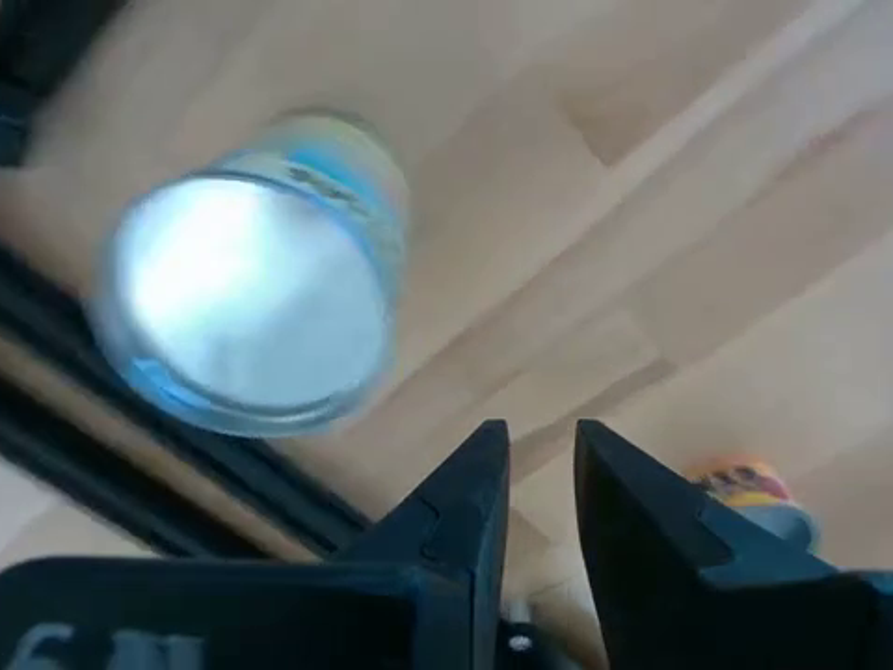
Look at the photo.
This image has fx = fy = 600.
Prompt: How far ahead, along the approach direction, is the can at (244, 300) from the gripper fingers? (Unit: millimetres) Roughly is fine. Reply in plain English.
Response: That'd be 35 millimeters.

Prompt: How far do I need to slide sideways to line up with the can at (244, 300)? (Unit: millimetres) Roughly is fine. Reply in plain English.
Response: Approximately 65 millimeters left.

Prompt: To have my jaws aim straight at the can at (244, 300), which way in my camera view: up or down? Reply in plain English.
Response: Up.

